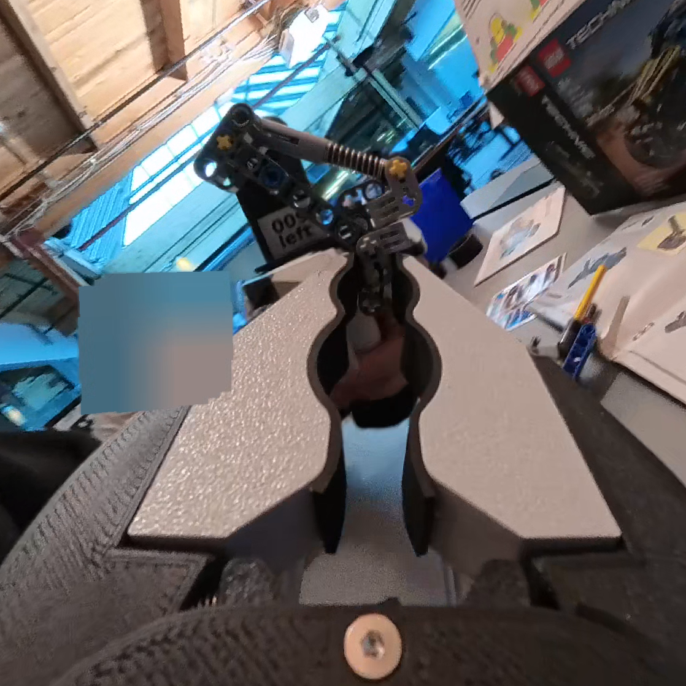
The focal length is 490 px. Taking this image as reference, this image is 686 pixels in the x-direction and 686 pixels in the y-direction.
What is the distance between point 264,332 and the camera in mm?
101

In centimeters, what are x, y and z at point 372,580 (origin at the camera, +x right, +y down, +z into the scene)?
(1.8, 12.4, 27.4)

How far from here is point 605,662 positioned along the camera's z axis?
0.050 m

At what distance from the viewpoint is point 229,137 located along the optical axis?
0.159 metres

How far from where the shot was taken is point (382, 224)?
0.139 m

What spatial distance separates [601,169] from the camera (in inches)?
13.82

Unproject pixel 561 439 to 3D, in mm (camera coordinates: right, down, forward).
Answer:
(34, 15, 77)

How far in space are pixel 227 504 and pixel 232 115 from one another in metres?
0.133

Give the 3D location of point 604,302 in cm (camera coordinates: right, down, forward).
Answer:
(14.9, -2.4, 27.0)

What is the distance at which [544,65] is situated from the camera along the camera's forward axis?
0.316m

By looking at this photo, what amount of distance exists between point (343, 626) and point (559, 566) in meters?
0.027

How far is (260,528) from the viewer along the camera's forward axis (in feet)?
0.225

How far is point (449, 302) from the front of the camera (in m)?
0.108

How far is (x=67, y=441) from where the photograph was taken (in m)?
0.466
